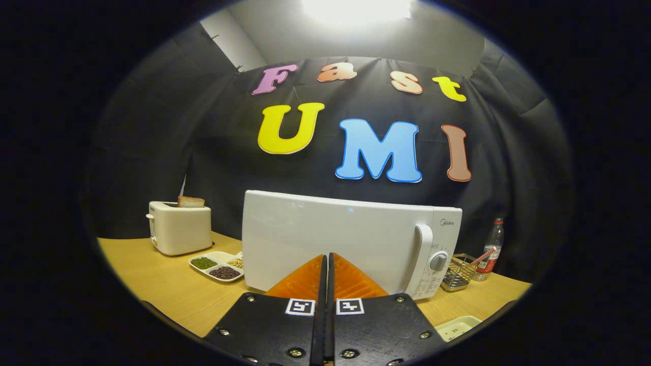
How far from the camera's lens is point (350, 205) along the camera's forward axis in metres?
0.239

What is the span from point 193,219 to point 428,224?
583 millimetres

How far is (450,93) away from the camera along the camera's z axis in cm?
60.9

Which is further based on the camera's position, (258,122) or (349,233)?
(258,122)

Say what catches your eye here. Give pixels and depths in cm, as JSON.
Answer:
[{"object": "microwave", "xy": [351, 239], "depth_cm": 23.4}]

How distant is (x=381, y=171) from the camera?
0.599 metres

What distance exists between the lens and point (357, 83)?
0.690 meters

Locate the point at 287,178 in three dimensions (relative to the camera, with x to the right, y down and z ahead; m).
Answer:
(-0.165, -0.051, 0.641)

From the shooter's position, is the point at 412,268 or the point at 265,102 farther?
the point at 265,102

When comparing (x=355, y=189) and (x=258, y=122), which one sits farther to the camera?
(x=258, y=122)

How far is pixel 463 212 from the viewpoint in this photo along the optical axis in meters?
0.514

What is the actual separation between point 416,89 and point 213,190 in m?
1.202

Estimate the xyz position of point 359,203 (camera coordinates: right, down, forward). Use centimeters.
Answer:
(4.5, 2.3, 24.5)

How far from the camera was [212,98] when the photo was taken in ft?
2.380

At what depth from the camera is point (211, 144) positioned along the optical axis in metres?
0.702

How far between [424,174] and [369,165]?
22.6cm

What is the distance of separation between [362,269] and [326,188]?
421 mm

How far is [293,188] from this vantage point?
63.2 cm
